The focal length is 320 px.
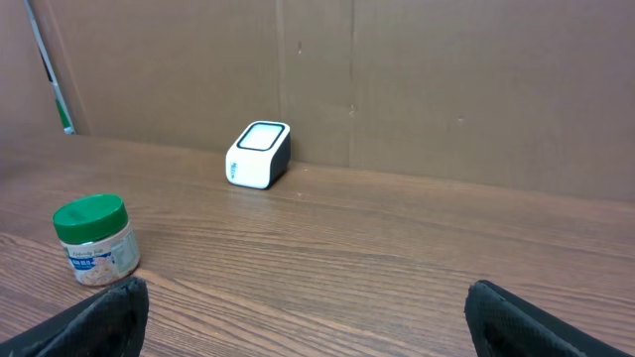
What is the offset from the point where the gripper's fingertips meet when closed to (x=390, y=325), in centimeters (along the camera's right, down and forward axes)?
(7.3, 10.8, 21.3)

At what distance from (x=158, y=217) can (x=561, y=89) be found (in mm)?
647

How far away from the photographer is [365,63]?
22.44 inches

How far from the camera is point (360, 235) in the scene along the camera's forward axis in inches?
17.44

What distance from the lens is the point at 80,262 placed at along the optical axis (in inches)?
13.22

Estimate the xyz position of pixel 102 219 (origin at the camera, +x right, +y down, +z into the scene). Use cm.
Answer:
(-22.1, 4.4, 33.3)

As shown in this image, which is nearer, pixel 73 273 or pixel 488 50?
pixel 73 273

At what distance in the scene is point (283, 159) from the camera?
59.9 cm

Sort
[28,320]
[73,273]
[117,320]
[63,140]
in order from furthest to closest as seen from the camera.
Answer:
[63,140]
[73,273]
[28,320]
[117,320]

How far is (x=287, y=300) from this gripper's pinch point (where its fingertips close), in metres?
0.263

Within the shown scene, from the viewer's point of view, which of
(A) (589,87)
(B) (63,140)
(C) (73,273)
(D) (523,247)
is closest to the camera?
(C) (73,273)

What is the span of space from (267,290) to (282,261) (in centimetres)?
4.9

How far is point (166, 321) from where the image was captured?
31.5 centimetres

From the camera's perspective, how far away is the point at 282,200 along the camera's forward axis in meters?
0.534

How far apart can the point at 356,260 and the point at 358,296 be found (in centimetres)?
5.8

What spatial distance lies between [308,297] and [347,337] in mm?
62

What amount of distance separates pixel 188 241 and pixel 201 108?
0.404m

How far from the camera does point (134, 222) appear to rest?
47.8 cm

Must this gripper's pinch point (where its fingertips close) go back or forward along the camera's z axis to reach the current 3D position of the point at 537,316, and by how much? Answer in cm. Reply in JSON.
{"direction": "back", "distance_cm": 2.4}

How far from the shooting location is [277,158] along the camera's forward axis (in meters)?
0.572

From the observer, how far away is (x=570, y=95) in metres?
0.487

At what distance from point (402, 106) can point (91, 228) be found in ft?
1.621

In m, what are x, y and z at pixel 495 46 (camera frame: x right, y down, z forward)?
(0.280, -0.203, 0.494)

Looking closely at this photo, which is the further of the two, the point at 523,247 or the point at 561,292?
the point at 523,247

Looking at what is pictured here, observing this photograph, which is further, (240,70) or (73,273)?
(240,70)

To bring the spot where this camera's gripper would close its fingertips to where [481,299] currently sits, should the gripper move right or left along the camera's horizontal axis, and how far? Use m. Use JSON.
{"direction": "right", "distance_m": 0.047}

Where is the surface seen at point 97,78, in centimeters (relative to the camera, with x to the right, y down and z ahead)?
(-57.4, -26.1, 84.4)
